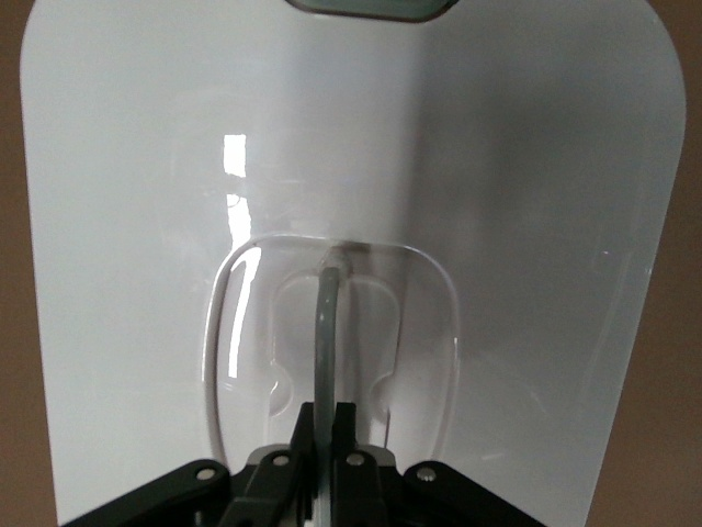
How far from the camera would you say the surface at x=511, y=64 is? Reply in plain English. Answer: Roughly 16.2 cm.
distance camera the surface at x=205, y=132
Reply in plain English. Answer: The camera is 16.9 cm from the surface at x=205, y=132.
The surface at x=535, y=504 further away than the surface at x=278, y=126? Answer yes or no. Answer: Yes
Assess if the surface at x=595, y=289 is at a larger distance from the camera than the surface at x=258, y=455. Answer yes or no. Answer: Yes
